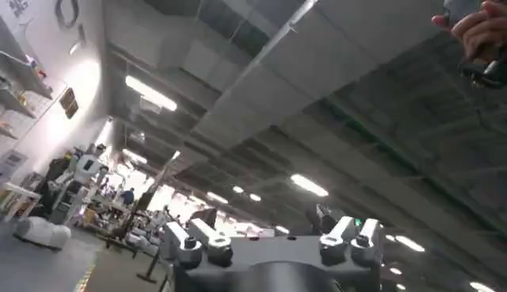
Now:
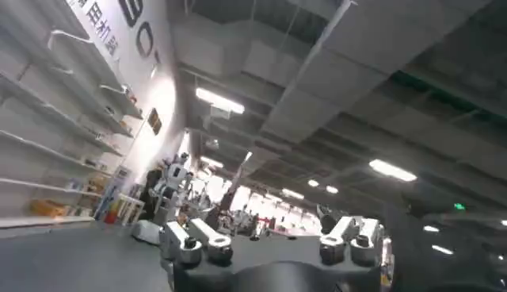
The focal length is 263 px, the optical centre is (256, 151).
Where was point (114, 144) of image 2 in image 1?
[5, 123]
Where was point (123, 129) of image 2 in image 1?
[21, 107]
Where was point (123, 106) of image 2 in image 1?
[26, 80]
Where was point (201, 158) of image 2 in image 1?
[123, 150]
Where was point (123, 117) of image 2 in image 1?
[23, 93]
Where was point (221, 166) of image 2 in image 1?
[145, 161]
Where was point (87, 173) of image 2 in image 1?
out of view
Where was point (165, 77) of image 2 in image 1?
[89, 56]
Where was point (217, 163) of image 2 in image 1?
[141, 157]
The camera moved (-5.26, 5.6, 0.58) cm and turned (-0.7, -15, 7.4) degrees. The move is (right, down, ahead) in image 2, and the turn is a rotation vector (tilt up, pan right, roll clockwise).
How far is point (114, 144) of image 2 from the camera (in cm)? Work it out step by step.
Same point in image 1: (5, 123)
Lens distortion: small
With the camera's turn undone = (5, 123) rotated by (0.7, 15, -7.4) degrees = (111, 148)
Parallax in y = 148 - 144 = 4 px, too small to triangulate
Estimated depth ~ 458.3 cm
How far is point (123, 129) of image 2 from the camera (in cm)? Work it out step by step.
Same point in image 1: (21, 107)
Lens distortion: small
With the camera's turn undone = (21, 107) rotated by (0.7, 15, -7.4) degrees = (120, 133)
Parallax in y = 133 - 129 = 4 px, too small to triangulate
Estimated depth ~ 418.5 cm
